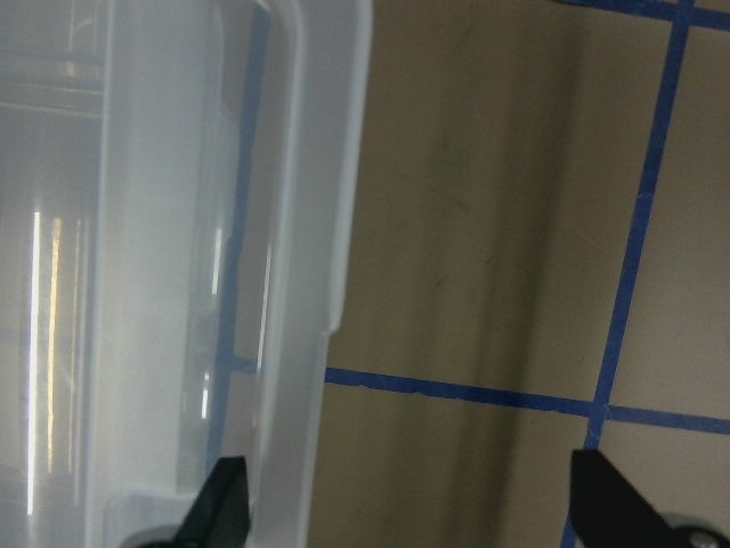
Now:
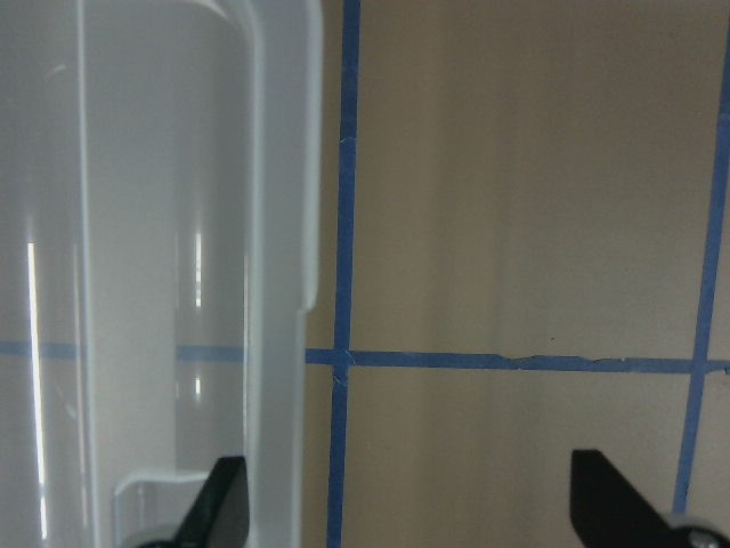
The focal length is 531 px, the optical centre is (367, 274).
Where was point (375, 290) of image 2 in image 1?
[644, 347]
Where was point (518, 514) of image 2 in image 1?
out of view
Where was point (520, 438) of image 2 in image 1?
out of view
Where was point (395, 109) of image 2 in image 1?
[697, 169]
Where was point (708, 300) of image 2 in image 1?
out of view
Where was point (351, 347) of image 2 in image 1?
[610, 401]
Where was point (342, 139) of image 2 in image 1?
[640, 194]
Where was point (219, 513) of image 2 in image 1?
on the gripper
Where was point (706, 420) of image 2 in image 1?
out of view
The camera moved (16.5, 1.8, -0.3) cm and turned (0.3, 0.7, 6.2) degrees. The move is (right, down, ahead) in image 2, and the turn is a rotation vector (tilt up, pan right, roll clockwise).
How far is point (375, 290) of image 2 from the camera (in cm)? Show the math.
In image 1: (644, 347)
Lens distortion: small
With the camera's turn undone = (644, 347) rotated by (-0.3, -0.7, -6.2) degrees = (642, 320)
Parallax in x = 642 - 375 = 267 px
Pixels from centre = 642 - 367 = 275 px
Depth = (focal length * move right - pixels from centre * move ahead) / parallax = (531 * 16.5 - 275 * (-0.3)) / 267 = (8761.5 - (-82.5)) / 267 = 8844 / 267 = 33.1 cm
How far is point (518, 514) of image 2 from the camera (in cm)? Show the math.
In image 1: out of view, so can't triangulate
Depth: about 36.0 cm
